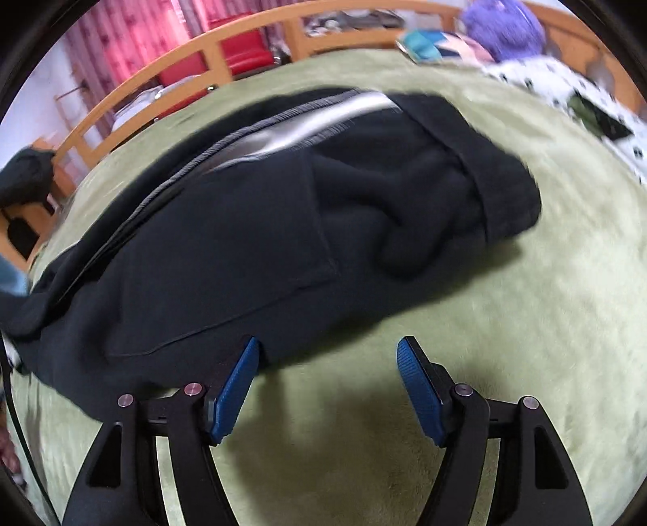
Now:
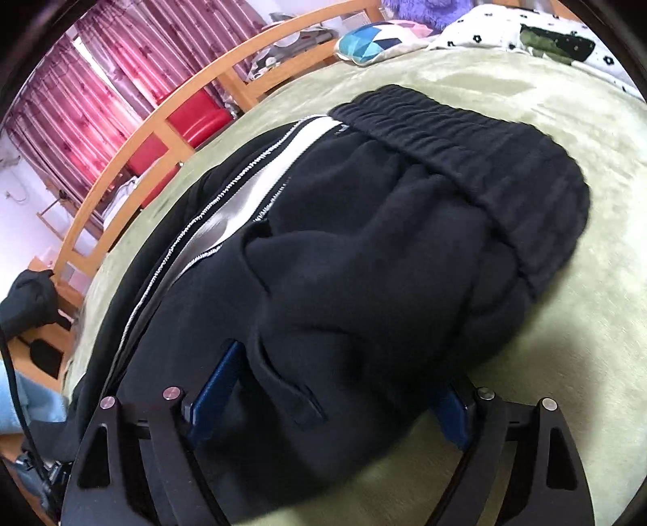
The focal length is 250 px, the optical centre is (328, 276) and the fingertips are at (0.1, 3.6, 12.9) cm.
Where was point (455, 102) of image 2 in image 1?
[478, 123]
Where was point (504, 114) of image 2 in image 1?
[512, 145]
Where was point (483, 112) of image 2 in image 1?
[496, 138]
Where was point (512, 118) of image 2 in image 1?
[516, 150]
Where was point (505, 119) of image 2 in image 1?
[512, 149]
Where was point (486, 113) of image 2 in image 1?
[499, 140]
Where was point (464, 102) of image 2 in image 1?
[486, 126]
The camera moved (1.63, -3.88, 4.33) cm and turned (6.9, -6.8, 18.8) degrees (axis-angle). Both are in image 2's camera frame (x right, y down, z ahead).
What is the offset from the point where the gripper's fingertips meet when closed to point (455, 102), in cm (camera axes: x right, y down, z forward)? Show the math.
Same point in image 1: (478, 123)
Lens distortion: too large to triangulate
Depth by eye: about 19.3 cm
Right of the camera: about 13.6 cm
Down from the camera: about -18.6 cm
Offset = (right, down, depth) - fingertips = (13.6, -18.6, 19.3) - (0.1, 3.6, 12.9) = (13.5, -22.2, 6.4) cm
Would the fingertips close on that exact spot? no
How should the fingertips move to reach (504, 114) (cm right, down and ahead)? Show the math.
Same point in image 1: (512, 145)
Lens distortion: too large to triangulate
Depth by eye: about 15.1 cm
Right of the camera: about 16.5 cm
Down from the camera: about -15.1 cm
Offset = (right, down, depth) - fingertips = (16.5, -15.1, 15.1) - (0.1, 3.6, 12.9) = (16.4, -18.7, 2.2) cm
Would the fingertips close on that exact spot? no
